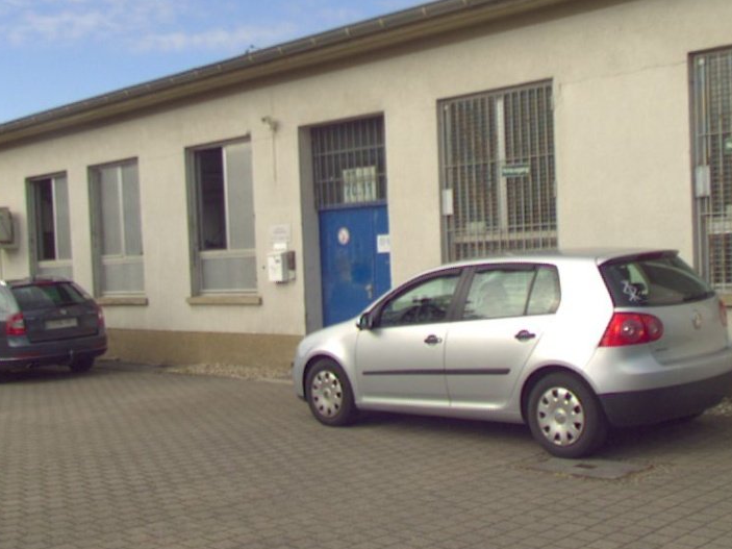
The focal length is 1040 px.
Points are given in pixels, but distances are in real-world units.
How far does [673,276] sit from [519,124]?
3.48 metres

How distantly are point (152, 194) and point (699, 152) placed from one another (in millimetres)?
9107

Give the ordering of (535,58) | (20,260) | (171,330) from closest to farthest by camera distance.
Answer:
(535,58) < (171,330) < (20,260)

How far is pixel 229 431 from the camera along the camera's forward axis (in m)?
9.29

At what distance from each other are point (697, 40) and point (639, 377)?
156 inches

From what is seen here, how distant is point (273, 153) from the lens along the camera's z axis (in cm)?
1414

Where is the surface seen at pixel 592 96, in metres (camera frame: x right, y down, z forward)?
(2.27, -1.74, 10.57)

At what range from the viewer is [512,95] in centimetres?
1137

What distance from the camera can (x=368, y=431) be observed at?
362 inches

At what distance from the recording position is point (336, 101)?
13.2 meters

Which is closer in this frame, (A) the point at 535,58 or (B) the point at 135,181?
(A) the point at 535,58

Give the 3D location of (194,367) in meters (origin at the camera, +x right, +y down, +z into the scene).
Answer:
(-2.62, 1.38, 15.71)

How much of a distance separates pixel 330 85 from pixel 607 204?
4.36 m

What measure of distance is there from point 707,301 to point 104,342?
9.62 metres

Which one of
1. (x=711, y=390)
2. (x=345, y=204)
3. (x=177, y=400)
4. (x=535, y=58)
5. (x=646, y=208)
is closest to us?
(x=711, y=390)

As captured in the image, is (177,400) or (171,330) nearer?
(177,400)

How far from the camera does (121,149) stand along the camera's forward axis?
16.9m

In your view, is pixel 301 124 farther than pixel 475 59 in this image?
Yes

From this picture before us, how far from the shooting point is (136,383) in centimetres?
1378

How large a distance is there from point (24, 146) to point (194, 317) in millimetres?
6067

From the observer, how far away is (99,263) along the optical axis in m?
17.9

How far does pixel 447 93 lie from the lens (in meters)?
11.9

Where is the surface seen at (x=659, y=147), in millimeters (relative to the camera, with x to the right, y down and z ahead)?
(2795, -1178, 10086)
